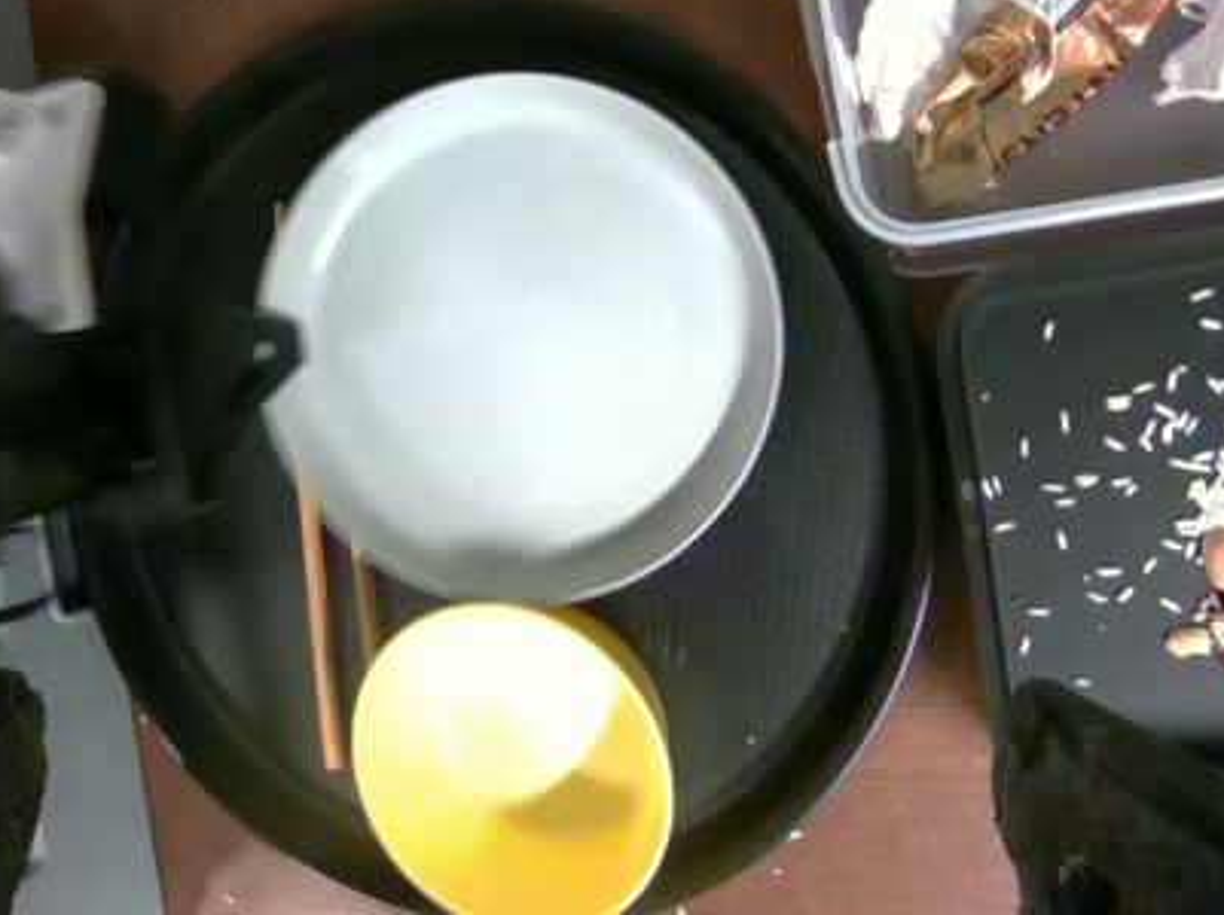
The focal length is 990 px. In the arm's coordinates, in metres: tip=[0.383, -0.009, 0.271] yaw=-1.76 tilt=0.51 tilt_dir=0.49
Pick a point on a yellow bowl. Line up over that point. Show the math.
Yellow bowl: pixel (511, 764)
Where the gripper would land: (772, 437)
Offset right in the image: about -0.099 m
Offset up in the image: about -0.134 m
Image right, in the arm's axes = (cos(yaw), sin(yaw)) = (cos(-1.76), sin(-1.76)) = (-0.188, -0.982)
Image up, in the arm's axes = (-sin(yaw), cos(yaw)) = (0.982, -0.188)
Move = offset right * image right + offset up * image up = -0.099 * (-0.188, -0.982) + (-0.134) * (0.982, -0.188) = (-0.113, 0.122) m
Goal = tip + move = (0.383, -0.009) + (-0.113, 0.122) = (0.270, 0.113) m
Length of the move = sqrt((-0.113)^2 + 0.122^2) = 0.166 m
Already lined up (within 0.02 m)? 0.166 >= 0.02, so no
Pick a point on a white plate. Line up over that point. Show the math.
White plate: pixel (517, 276)
Where the gripper would land: (772, 437)
Offset right in the image: about -0.097 m
Offset up in the image: about 0.059 m
Image right, in the arm's axes = (cos(yaw), sin(yaw)) = (cos(-1.76), sin(-1.76)) = (-0.188, -0.982)
Image up, in the arm's axes = (-sin(yaw), cos(yaw)) = (0.982, -0.188)
Move = offset right * image right + offset up * image up = -0.097 * (-0.188, -0.982) + 0.059 * (0.982, -0.188) = (0.076, 0.084) m
Goal = tip + move = (0.383, -0.009) + (0.076, 0.084) = (0.459, 0.075) m
Length of the move = sqrt(0.076^2 + 0.084^2) = 0.113 m
Already lined up (within 0.02 m)? 0.113 >= 0.02, so no
